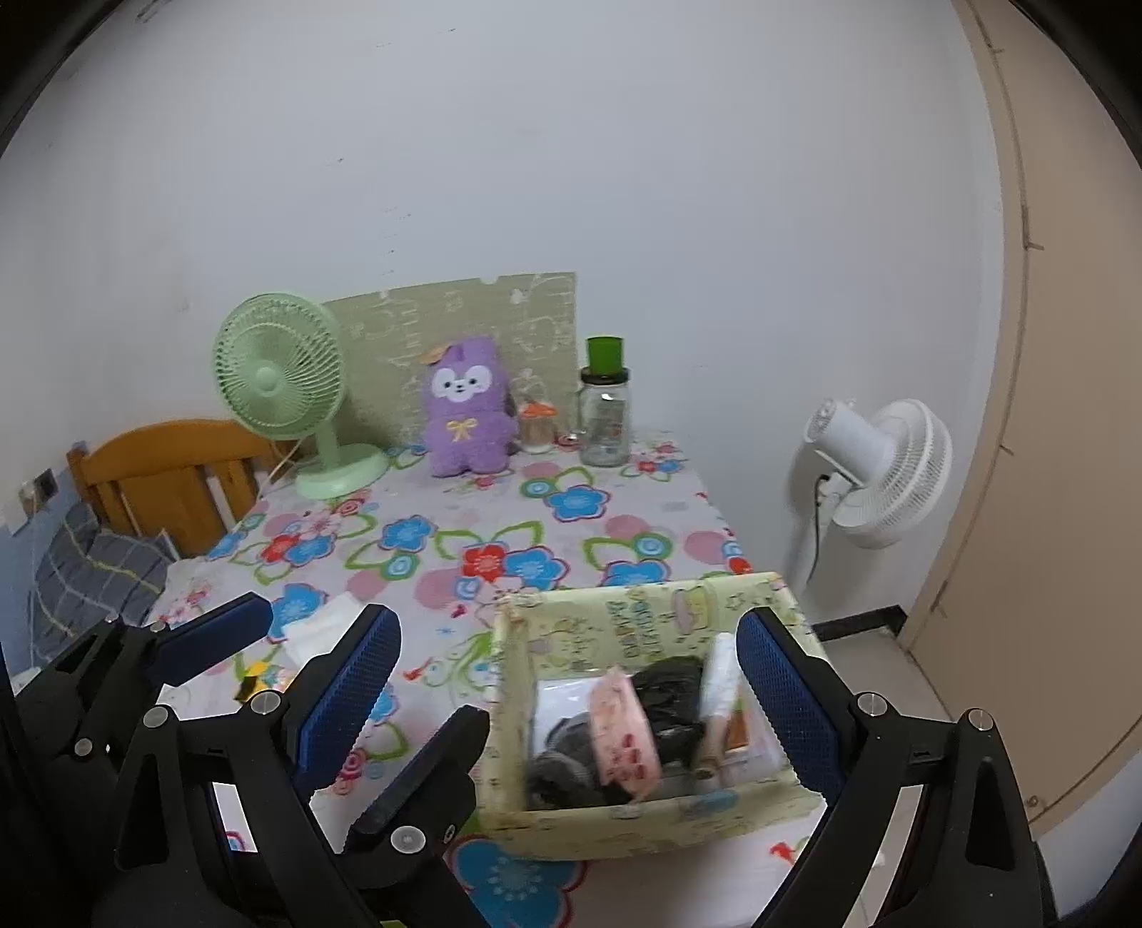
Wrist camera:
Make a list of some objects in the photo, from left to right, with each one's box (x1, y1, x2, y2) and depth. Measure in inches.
- green desk fan: [213, 293, 388, 500]; 18.1 in
- white tissue: [284, 592, 364, 668]; 13.0 in
- purple plush toy: [423, 337, 516, 477]; 24.6 in
- glass jar: [518, 402, 557, 454]; 26.9 in
- glass jar: [577, 368, 631, 468]; 24.8 in
- black plastic bag: [631, 657, 703, 767]; 9.3 in
- white tube: [692, 632, 740, 780]; 9.4 in
- white fan: [794, 399, 952, 591]; 23.2 in

